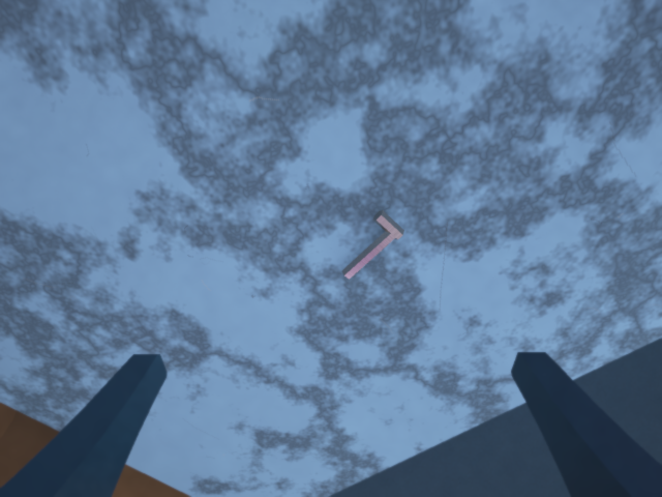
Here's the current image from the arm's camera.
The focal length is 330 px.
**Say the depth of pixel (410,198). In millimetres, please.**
The depth is 208 mm.

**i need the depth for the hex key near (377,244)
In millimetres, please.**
About 215 mm from the camera.

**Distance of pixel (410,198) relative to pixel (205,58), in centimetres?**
About 13.7 cm, straight-line.

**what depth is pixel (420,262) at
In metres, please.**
It's 0.230 m away.

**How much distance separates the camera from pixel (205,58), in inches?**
6.8 in or so.

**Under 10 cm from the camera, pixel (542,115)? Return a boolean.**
false

